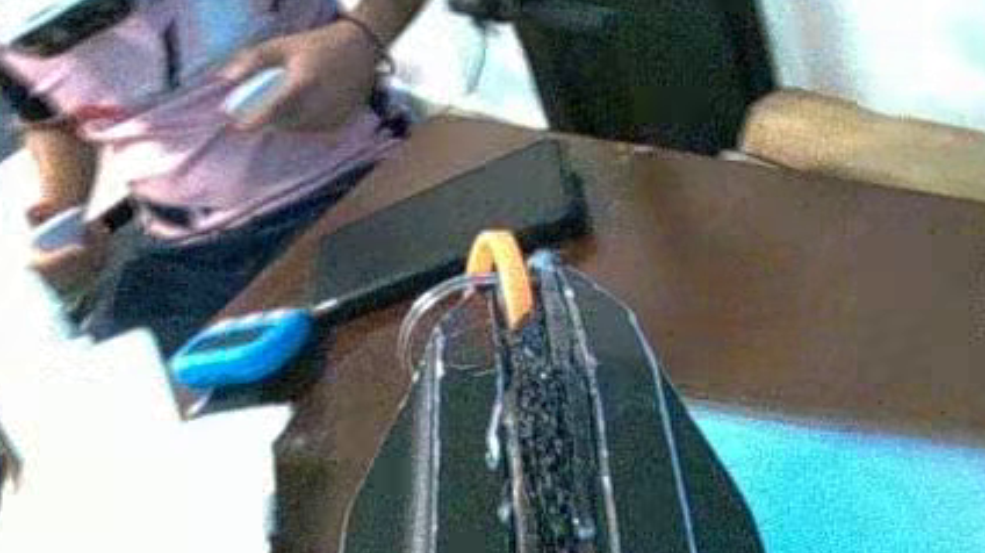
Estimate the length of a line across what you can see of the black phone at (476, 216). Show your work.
Real span ≈ 15.6 cm
Opposite edges: (317, 275), (577, 180)
Apparent span = √((577 − 317)² + (275 − 180)²) = 277 px
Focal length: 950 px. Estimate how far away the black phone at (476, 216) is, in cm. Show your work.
Depth = focal length × real span / apparent span = 950 × 15.6 / 277 = 53.5 cm
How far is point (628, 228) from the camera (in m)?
0.468
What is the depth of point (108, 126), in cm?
100.6
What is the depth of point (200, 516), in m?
0.379
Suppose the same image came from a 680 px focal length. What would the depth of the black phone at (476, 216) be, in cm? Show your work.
Depth = focal length × real span / apparent span = 680 × 15.6 / 277 = 38.3 cm
